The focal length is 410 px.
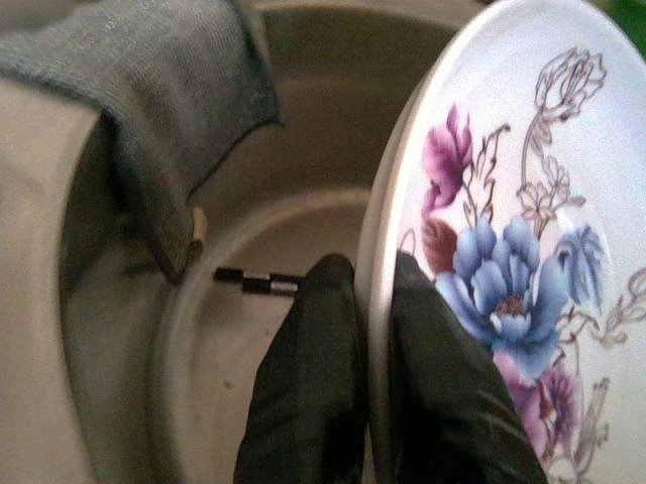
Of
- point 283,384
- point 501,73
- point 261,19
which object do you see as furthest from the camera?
point 261,19

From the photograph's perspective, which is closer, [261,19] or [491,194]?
[491,194]

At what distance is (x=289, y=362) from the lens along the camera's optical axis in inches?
2.47

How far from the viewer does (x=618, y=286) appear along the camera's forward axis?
0.574 feet

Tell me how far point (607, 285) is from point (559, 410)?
0.061 meters

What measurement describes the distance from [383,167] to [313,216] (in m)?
0.250

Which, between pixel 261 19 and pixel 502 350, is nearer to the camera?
pixel 502 350

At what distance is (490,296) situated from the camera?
132 mm

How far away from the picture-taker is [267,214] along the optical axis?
325 millimetres

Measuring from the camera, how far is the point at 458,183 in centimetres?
12.7

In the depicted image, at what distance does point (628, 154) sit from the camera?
0.173 meters

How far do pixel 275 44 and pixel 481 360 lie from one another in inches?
9.09

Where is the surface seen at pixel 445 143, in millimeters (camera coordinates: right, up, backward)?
(36, 28, -121)

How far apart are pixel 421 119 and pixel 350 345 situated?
0.051 meters

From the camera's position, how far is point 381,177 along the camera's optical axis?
0.284 ft

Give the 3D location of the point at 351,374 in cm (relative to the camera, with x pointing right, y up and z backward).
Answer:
(0.4, -2.0, -6.1)

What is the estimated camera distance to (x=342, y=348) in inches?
2.49

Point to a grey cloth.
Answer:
(181, 91)
